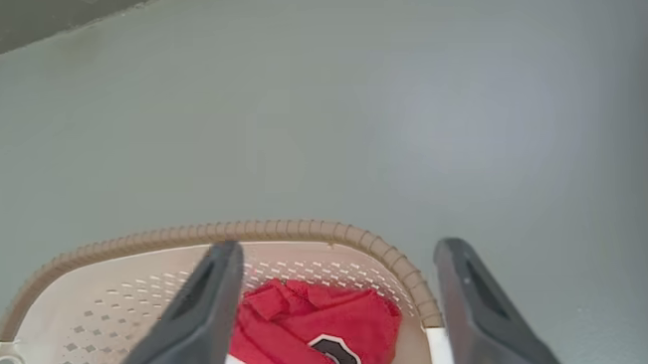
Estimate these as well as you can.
* **depth of the spot at pixel (349,272):** 0.28 meters
* **the spot at pixel (377,283) vs the spot at pixel (593,179) closest:** The spot at pixel (377,283)
* **range delta the spot at pixel (393,157) minus the spot at pixel (197,334):** 0.31 meters
* **the spot at pixel (219,198) depth (from camera):** 0.44 meters
* **camera range to the spot at pixel (601,91):** 0.35 meters
* **range the spot at pixel (219,198) to the spot at pixel (377,283):** 0.21 meters
